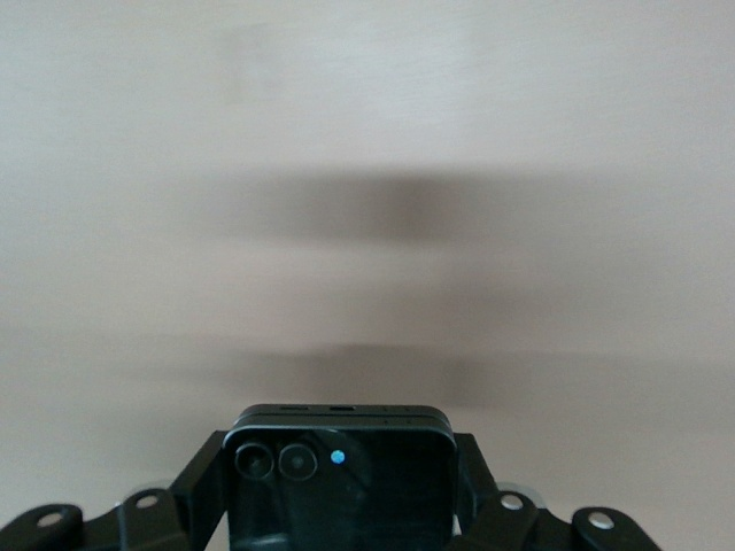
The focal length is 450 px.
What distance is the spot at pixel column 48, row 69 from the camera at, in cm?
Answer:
I'd estimate 19.5 cm.
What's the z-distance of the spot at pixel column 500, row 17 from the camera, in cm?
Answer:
17.1 cm.
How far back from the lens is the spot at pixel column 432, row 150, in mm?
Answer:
It's roughly 189 mm from the lens.
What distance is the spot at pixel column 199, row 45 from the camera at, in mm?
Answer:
It's roughly 186 mm from the lens.
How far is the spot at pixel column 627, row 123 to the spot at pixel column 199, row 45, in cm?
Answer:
It's about 17.9 cm.
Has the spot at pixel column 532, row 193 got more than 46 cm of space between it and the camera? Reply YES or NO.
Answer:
NO
